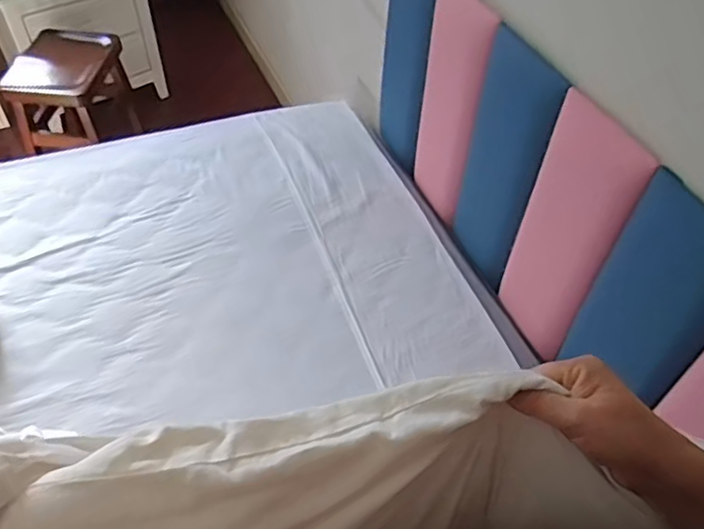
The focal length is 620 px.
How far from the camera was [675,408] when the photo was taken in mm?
828

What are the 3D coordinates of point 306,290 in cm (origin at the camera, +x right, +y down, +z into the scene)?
(-9.4, 5.7, 129.2)

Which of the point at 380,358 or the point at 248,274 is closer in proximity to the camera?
the point at 380,358

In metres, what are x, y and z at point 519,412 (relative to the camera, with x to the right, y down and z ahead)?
(0.122, 0.109, 0.442)

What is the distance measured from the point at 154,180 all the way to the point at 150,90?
3.741ft

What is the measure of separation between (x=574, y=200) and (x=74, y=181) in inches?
43.99

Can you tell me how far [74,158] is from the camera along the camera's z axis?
155.0 centimetres

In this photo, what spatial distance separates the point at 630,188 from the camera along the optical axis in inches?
36.92

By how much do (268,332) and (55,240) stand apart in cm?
52.3

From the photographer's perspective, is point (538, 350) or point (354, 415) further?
point (538, 350)

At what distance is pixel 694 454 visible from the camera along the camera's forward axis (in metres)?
0.40

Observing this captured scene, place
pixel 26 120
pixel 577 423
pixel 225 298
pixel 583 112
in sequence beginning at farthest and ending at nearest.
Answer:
1. pixel 26 120
2. pixel 225 298
3. pixel 583 112
4. pixel 577 423

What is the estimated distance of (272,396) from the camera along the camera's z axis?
1.16 meters

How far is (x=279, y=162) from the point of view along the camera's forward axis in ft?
5.08

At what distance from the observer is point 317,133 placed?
164.1cm

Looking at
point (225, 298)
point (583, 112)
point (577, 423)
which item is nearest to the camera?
point (577, 423)

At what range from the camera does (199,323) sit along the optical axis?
1239mm

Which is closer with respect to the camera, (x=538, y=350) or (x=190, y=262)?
(x=538, y=350)

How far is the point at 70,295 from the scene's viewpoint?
4.153 feet

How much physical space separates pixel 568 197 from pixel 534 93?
185mm

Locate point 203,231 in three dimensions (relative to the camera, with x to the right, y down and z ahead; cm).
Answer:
(-33.3, -6.9, 140.6)

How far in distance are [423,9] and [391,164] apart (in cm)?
37.4

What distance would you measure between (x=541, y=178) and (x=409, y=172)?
1.614ft
